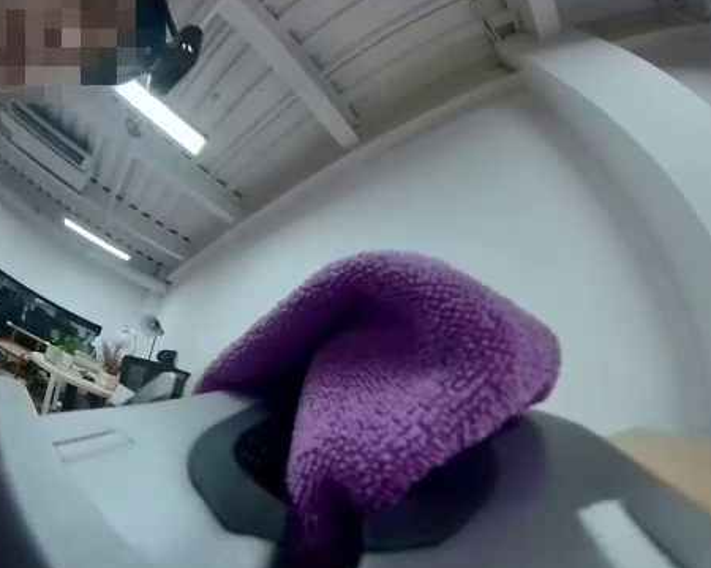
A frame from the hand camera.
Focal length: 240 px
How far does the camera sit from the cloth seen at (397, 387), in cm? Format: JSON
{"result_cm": 7.3}
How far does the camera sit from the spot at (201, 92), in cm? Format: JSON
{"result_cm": 141.2}
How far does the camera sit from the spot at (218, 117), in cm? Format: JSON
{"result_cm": 164.8}
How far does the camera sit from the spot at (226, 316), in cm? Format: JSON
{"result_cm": 207.2}
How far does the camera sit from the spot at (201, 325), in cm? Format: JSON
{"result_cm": 232.6}
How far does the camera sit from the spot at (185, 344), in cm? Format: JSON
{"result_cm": 243.4}
